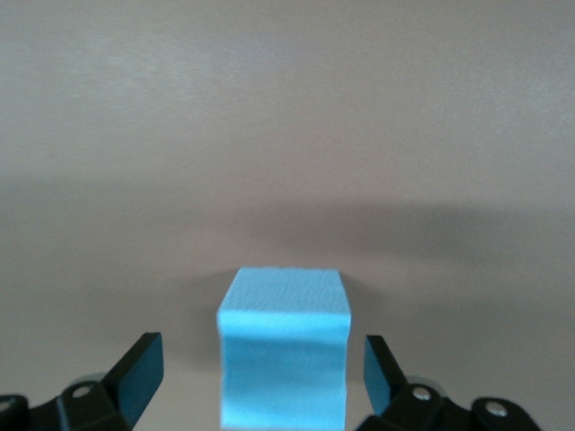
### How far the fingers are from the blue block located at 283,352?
14 millimetres.

